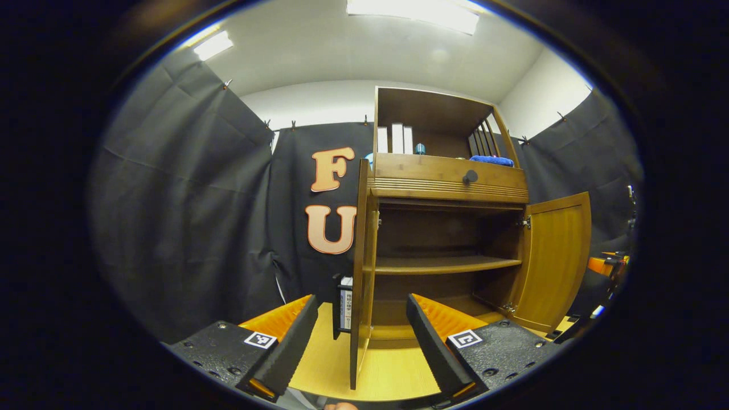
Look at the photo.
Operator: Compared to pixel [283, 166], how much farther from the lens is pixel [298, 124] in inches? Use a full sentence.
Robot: From the camera, pixel [298, 124] is more distant than pixel [283, 166] by 2.5in.
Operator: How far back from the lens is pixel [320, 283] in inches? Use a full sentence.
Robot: The camera's distance to pixel [320, 283] comes out to 14.1in.
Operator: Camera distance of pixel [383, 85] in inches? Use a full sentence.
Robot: The camera's distance to pixel [383, 85] comes out to 18.4in.
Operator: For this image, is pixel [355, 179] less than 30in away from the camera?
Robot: Yep.
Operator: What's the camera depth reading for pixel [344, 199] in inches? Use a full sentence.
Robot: The camera's distance to pixel [344, 199] comes out to 13.9in.
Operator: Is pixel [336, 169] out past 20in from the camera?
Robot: Nope.
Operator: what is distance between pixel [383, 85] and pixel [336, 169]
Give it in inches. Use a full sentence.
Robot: Pixel [383, 85] and pixel [336, 169] are 16.0in apart.
